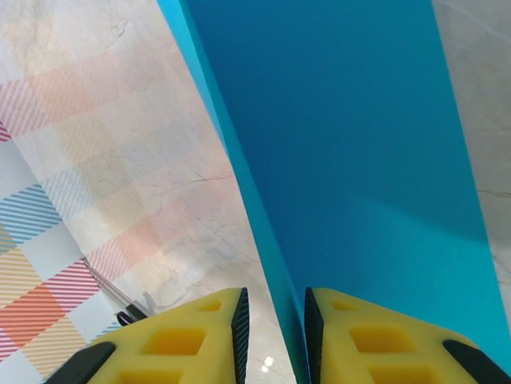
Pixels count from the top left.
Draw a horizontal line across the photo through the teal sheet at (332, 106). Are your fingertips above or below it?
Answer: below
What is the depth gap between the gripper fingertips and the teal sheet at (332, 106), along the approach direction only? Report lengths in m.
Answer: 0.031 m
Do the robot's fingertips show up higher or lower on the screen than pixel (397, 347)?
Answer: higher
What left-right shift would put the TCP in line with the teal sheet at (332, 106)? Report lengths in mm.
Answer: 16 mm to the right
